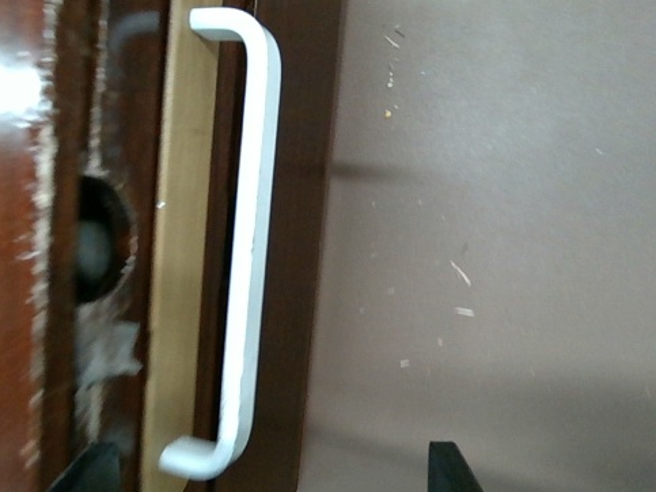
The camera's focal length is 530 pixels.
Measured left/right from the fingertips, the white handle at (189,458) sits 3 centimeters left.
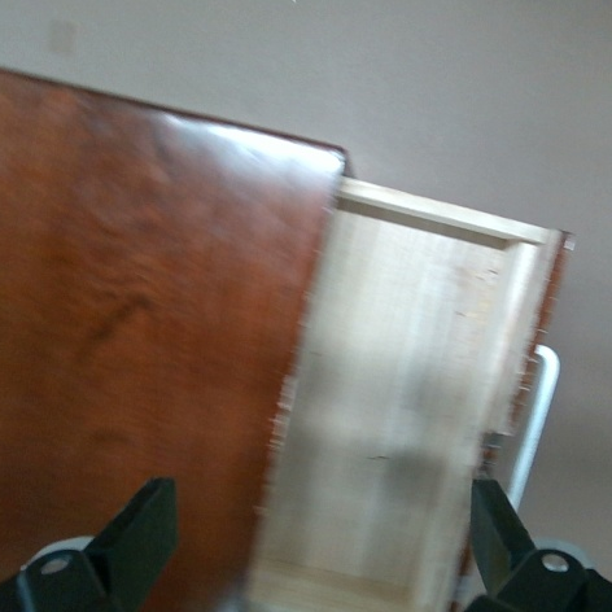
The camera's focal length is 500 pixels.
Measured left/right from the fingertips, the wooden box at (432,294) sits 7 centimeters right.
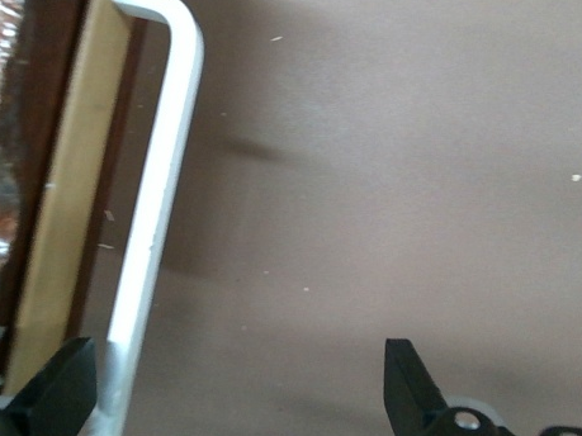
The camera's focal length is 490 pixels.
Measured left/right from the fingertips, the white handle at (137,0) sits 3 centimeters left.
